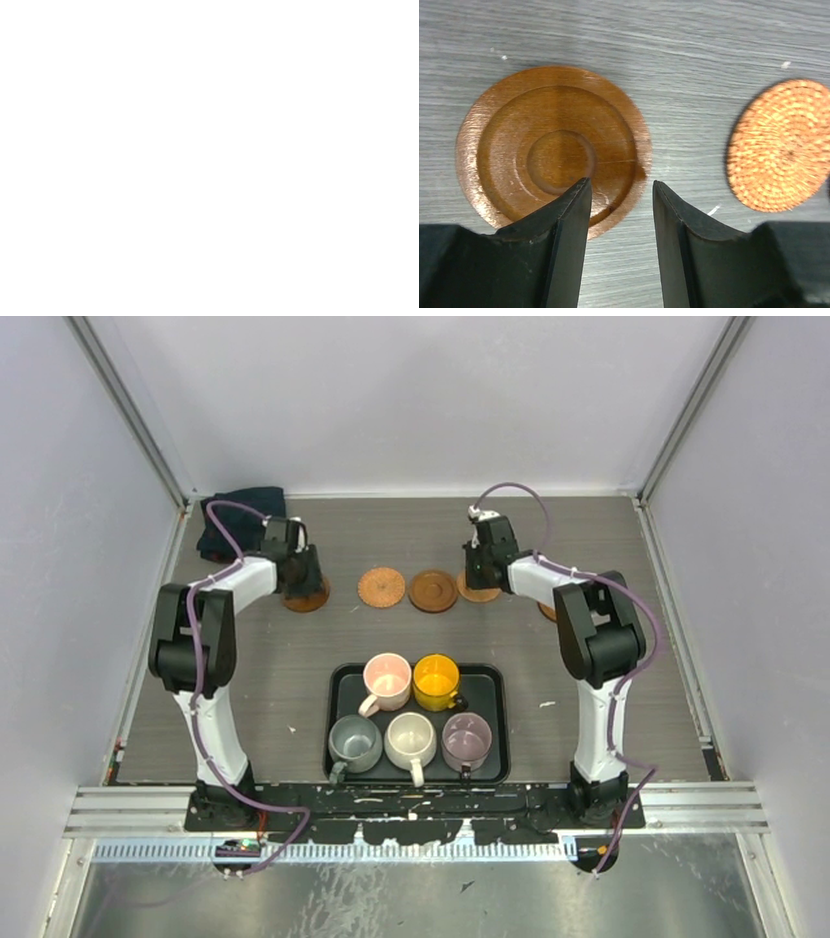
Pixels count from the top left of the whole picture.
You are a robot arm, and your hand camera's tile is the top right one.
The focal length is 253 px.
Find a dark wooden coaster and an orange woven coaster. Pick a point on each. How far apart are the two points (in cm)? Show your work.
Dark wooden coaster: at (551, 144), depth ≈ 14.7 cm
Orange woven coaster: at (782, 144), depth ≈ 18.9 cm
Gap in the image plane ≈ 16.2 cm
Depth gap = 18.9 - 14.7 = 4.2 cm
Total distance = √(gap in the image plane² + depth gap²) = √(16.2² + 4.2²) = 16.7 cm
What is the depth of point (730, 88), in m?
0.171
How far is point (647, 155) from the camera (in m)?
0.161
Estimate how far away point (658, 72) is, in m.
0.156
